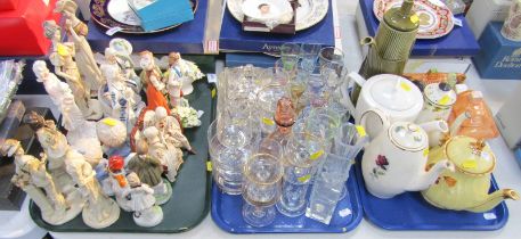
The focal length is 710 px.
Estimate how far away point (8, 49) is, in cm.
162.8
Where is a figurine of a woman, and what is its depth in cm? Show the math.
Location: (70, 114)
Edges: (38, 60), (98, 161)
Apparent span = √((98 − 38)² + (161 − 60)²) = 117 px
Actual span ≈ 24.6 cm
Depth = focal length × actual span / apparent span = 710 × 24.6 / 117 = 149.3 cm
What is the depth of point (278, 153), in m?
1.498
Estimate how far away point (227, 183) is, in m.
1.529
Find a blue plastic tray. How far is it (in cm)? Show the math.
Location: (425, 213)
Edges: (363, 204), (505, 223)
Apparent span = √((505 − 363)² + (223 − 204)²) = 143 px
Actual span ≈ 31.0 cm
Depth = focal length × actual span / apparent span = 710 × 31.0 / 143 = 153.9 cm
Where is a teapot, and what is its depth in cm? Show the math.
Location: (465, 176)
Edges: (445, 143), (486, 211)
Apparent span = √((486 − 445)² + (211 − 143)²) = 79 px
Actual span ≈ 16.3 cm
Depth = focal length × actual span / apparent span = 710 × 16.3 / 79 = 146.5 cm
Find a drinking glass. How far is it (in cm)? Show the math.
Location: (299, 172)
Edges: (289, 215), (308, 133)
Apparent span = √((308 − 289)² + (215 − 133)²) = 84 px
Actual span ≈ 17.8 cm
Depth = focal length × actual span / apparent span = 710 × 17.8 / 84 = 150.5 cm
